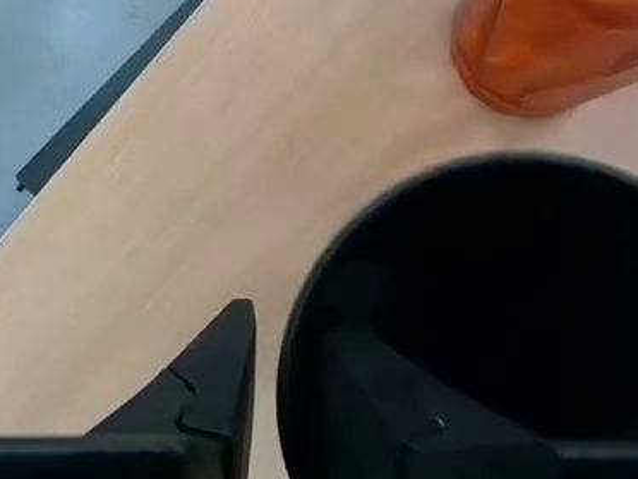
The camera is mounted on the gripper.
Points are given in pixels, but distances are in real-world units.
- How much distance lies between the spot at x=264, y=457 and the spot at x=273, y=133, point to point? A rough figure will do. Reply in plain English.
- They're about 12 cm apart.
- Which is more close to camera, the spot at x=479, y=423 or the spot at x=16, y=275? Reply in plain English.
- The spot at x=479, y=423 is closest.
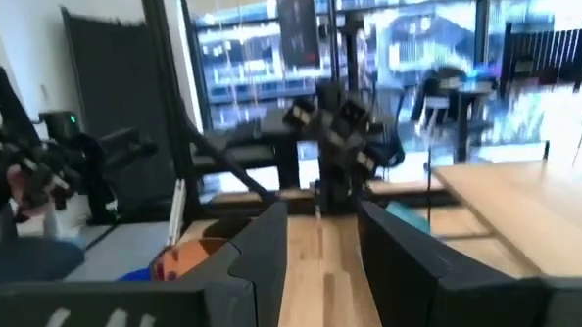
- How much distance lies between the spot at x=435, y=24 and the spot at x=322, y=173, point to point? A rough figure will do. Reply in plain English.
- They're about 358 cm apart.
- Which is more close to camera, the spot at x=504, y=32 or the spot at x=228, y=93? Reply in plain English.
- The spot at x=504, y=32 is closest.
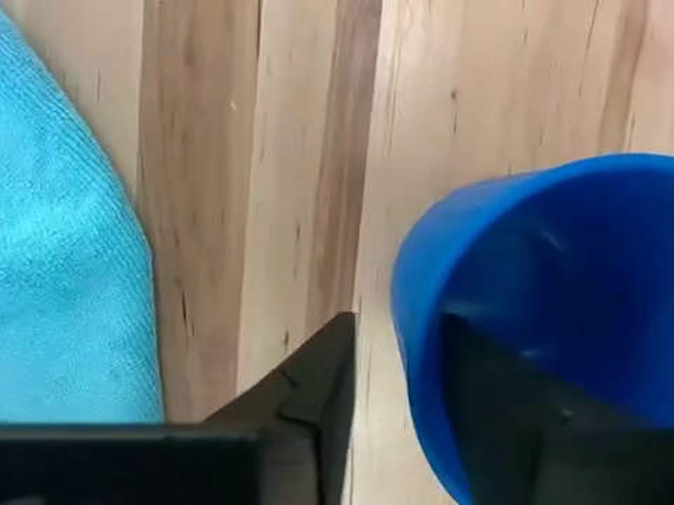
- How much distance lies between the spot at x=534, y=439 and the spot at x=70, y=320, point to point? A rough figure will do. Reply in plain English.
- They're about 16 cm apart.
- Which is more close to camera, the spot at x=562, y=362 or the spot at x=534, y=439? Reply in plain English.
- The spot at x=534, y=439 is closest.
